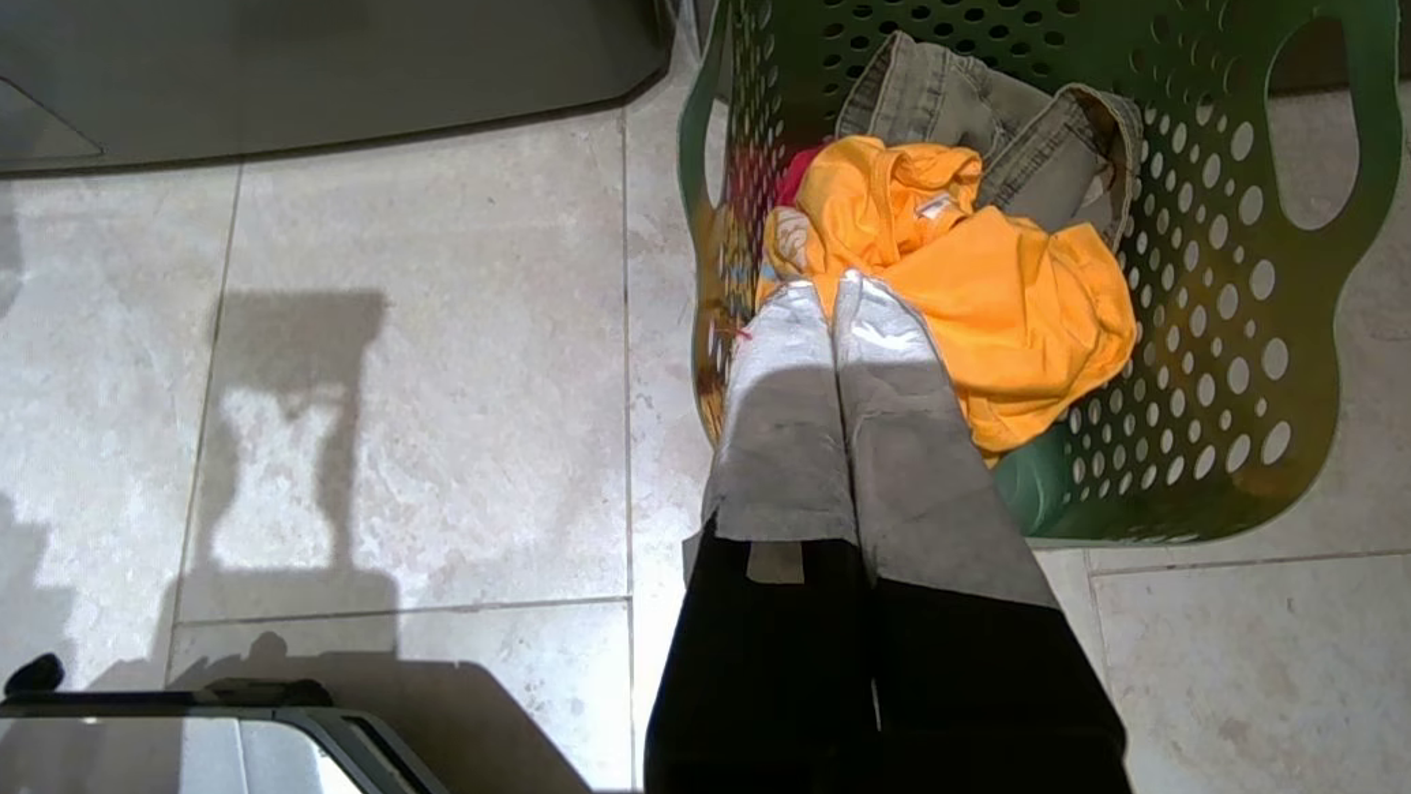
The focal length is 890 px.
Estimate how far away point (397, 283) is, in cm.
71.6
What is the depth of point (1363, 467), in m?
0.649
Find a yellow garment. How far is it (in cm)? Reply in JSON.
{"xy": [1016, 292], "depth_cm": 50.4}
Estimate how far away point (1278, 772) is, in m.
0.585
